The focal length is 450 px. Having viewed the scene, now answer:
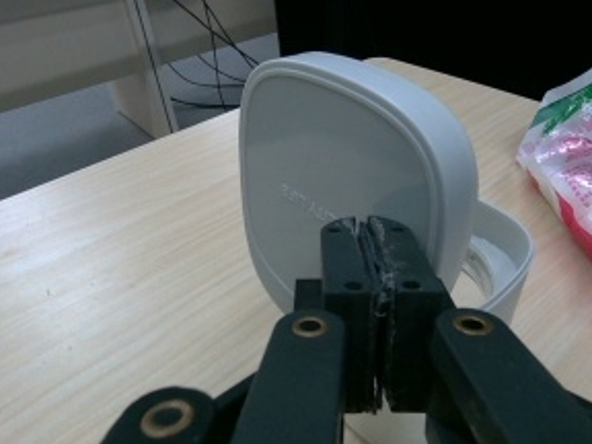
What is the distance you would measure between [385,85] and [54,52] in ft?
4.948

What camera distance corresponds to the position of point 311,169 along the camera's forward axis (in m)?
0.151

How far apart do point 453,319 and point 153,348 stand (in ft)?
0.750

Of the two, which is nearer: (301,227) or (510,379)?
(510,379)

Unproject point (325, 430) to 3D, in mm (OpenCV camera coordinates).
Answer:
(4, 24, 52)

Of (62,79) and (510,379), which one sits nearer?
(510,379)

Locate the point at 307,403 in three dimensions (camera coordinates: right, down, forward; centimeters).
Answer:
(0.2, 2.3, 5.7)

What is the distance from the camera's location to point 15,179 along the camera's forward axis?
5.191 ft

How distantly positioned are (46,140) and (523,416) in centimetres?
203.5

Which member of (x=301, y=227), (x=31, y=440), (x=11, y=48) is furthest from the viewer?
(x=11, y=48)

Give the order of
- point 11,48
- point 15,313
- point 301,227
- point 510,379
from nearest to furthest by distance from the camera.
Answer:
point 510,379 < point 301,227 < point 15,313 < point 11,48

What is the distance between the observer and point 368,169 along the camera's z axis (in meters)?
0.122

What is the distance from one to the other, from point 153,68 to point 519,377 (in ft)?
5.457

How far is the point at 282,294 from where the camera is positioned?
0.190 metres

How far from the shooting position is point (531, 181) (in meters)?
0.365

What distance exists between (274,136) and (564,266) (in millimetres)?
235

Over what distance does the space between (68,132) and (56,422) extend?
6.044 ft

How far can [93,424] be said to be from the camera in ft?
0.762

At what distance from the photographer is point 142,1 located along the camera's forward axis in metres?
1.410

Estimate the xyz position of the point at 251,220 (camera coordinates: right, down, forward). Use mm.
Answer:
(-18, 0, 191)

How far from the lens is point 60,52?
135.7 cm

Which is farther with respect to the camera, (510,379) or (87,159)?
(87,159)

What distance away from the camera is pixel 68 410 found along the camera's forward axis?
24.0cm
